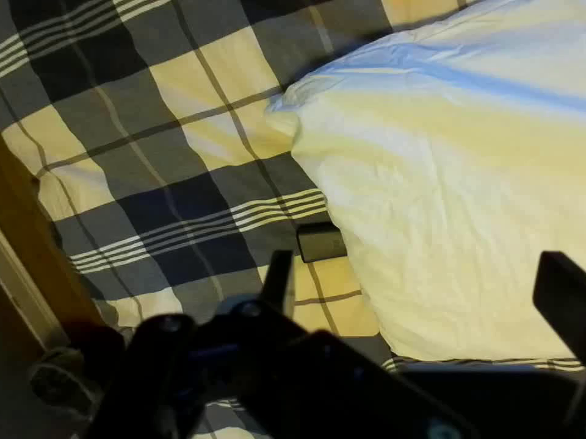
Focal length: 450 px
**the depth at the remote at x=321, y=241? No need to be exact. Reply in plain English.**
The camera sees the remote at x=321, y=241 at a depth of 629 millimeters.

**What's the depth to the surface at x=340, y=190? No need to be exact. Reply in plain English.**
Relative to the camera, the surface at x=340, y=190 sits at a depth of 512 millimeters.

**Please tell me the depth of the surface at x=583, y=161 as seen from the camera. No need to be exact. Reply in plain English.**
From the look of it, the surface at x=583, y=161 is 411 millimeters from the camera.

**Length of the straight line joining the remote at x=321, y=241 and the surface at x=24, y=40? No need to be exact. Reply in plain English.**
As the crow flies, the remote at x=321, y=241 to the surface at x=24, y=40 is 484 millimeters.

**How distant is the surface at x=118, y=26 from the surface at x=558, y=349? No need to be exact. Reply in plain English.**
The distance separating the surface at x=558, y=349 and the surface at x=118, y=26 is roughly 679 millimeters.

